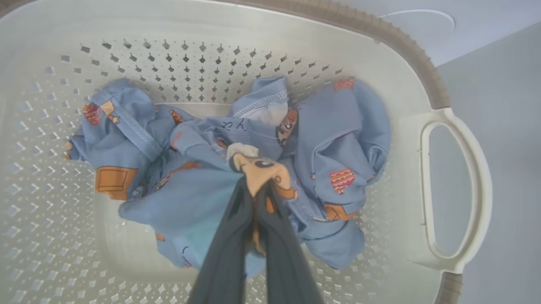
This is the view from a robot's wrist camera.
The range from the camera to the spot at column 157, row 135 is 18.3 centimeters.
From where the picture was taken, the spot at column 62, row 286 is about 15.3 centimeters away.
From where the picture was taken, the clothes near column 339, row 135 is about 17.6 centimeters away.
Depth comparison of the spot at column 46, row 60 and the spot at column 59, row 221: the farther is the spot at column 59, row 221.
Of the spot at column 88, row 173 and the basket near column 292, row 7, the lower depth value goes to the basket near column 292, row 7.
